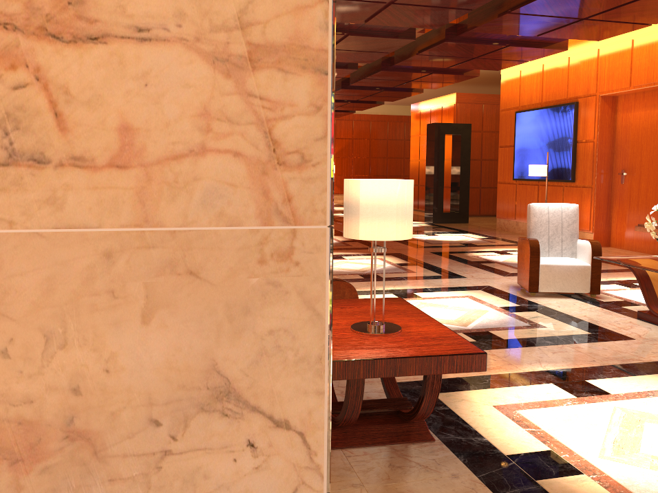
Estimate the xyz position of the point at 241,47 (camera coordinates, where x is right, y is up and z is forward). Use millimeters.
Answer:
(-175, 399, 1207)

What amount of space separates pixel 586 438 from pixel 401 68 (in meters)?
10.1

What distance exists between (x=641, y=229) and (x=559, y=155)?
131 inches

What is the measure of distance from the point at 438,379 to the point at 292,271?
5.55 feet

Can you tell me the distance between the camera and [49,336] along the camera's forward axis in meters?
1.18

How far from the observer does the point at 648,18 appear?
7679mm

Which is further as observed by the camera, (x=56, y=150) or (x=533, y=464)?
(x=533, y=464)

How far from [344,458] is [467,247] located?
817 centimetres

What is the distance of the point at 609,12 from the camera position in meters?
7.40

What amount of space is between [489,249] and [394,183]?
26.1 feet

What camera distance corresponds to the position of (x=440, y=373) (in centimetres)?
262

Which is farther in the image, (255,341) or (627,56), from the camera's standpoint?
(627,56)

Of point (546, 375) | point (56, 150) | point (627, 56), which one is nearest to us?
point (56, 150)

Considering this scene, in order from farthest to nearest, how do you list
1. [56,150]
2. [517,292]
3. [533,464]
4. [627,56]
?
[627,56], [517,292], [533,464], [56,150]

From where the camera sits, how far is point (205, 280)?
1247 mm

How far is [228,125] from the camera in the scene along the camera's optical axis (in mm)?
1220

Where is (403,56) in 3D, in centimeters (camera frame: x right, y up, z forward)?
(134, 341, 1083)

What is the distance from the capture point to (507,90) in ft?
43.3

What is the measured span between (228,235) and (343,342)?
1631 millimetres

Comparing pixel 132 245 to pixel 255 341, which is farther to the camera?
pixel 255 341

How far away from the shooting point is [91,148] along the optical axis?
3.81 feet

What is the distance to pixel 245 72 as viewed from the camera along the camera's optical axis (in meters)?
1.22

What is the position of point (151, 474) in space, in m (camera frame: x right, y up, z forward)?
(-0.36, -0.47, 1.27)
